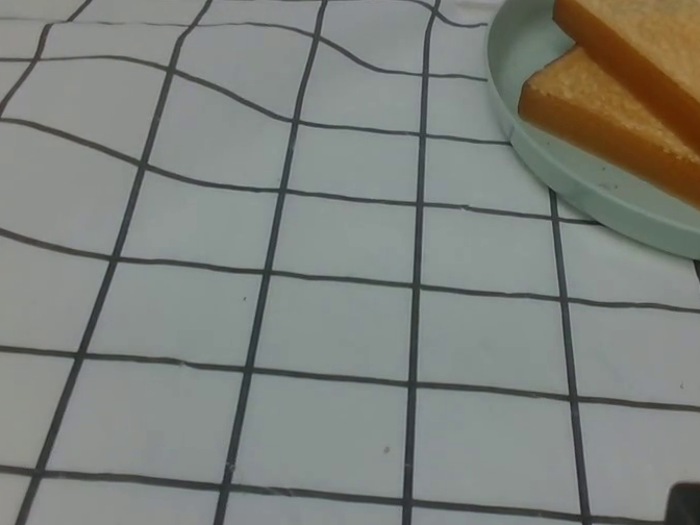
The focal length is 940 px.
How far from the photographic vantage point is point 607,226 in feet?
1.07

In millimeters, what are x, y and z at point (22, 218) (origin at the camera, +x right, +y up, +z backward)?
(-106, 14, -311)

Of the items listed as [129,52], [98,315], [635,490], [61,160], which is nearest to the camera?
[635,490]

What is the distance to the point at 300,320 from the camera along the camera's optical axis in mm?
291

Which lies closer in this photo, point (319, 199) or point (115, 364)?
point (115, 364)

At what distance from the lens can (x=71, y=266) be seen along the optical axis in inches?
11.82

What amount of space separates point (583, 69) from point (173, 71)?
157 millimetres

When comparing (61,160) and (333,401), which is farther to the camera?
(61,160)

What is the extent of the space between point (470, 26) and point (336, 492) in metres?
0.24

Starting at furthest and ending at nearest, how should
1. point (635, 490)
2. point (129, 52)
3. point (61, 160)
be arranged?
point (129, 52), point (61, 160), point (635, 490)

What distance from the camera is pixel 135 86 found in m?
0.36

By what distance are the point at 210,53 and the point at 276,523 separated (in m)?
0.20

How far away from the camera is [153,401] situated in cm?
26.6

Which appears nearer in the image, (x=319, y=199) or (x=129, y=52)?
(x=319, y=199)

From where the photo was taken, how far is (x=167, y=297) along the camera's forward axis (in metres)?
0.29

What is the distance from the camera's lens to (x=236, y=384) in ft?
0.89

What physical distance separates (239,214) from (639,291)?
137 millimetres

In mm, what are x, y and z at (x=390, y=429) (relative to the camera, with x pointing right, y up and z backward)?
(11, -48, -265)

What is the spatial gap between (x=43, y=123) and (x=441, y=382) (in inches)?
6.68

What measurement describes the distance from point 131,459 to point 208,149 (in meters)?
0.13

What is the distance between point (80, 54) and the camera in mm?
368

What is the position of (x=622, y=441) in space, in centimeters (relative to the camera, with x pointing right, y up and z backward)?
(7.9, -5.2, -26.7)

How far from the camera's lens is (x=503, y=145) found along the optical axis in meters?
0.36
